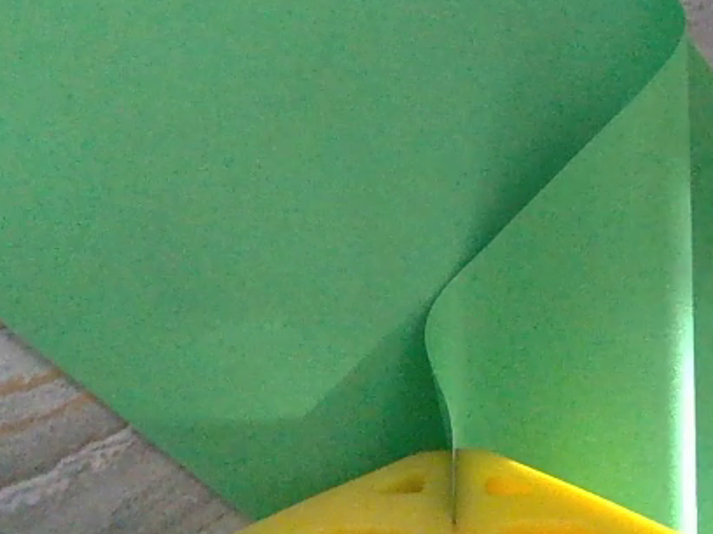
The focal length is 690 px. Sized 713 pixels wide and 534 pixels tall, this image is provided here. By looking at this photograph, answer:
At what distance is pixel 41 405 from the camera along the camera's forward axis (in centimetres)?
7.9

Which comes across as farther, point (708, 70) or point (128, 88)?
point (708, 70)

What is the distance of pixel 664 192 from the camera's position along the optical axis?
0.356 feet

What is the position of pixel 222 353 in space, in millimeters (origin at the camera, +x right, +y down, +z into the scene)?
(-16, 10, 85)

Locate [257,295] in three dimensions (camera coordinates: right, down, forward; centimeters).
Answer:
(-1.2, 0.3, 8.7)

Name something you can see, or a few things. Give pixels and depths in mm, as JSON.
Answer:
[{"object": "sheet", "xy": [310, 112], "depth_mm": 89}]

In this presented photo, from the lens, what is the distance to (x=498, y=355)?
0.098m

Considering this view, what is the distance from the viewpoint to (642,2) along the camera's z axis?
108 millimetres

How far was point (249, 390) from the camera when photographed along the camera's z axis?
87mm

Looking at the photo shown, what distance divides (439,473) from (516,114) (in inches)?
2.06

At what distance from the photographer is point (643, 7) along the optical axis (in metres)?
0.108

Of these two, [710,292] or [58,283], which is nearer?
[58,283]

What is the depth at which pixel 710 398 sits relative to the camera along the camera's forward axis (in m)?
0.115

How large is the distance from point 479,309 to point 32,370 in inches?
2.19

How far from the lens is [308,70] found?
88 millimetres

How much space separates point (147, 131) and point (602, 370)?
0.241 ft

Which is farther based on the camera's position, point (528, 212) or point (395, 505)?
point (528, 212)
